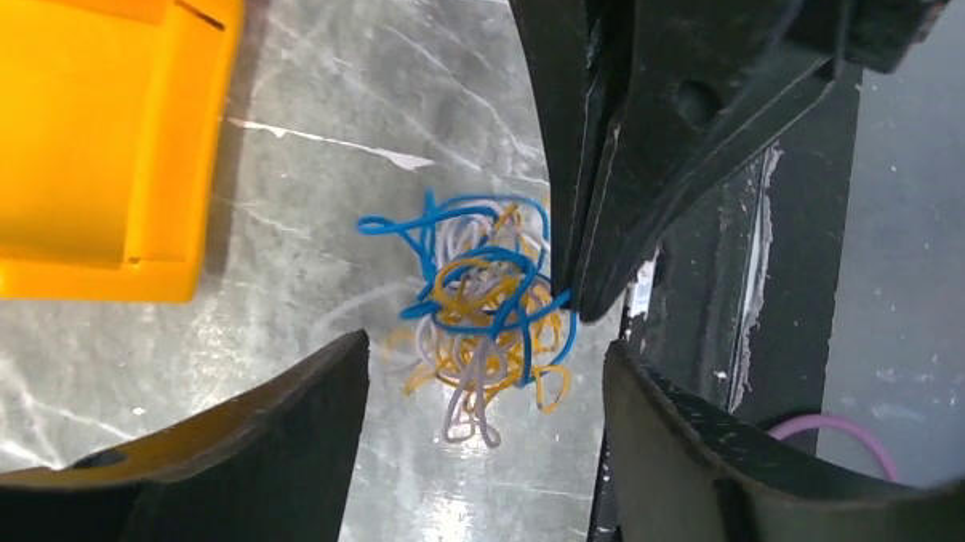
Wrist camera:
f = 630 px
Operator: how far forward along the tool axis is the yellow plastic bin seen at (119, 34) relative to the finger tips
(1) 1.6 inches
(2) 5.9 inches
(3) 11.5 inches
(4) 3.1 inches
Robot: (2)
Operator: In the left-right direction, how far is the yellow plastic bin seen at (119, 34) from the fingers?
(1) left by 6.0 inches
(2) right by 6.0 inches
Robot: (1)
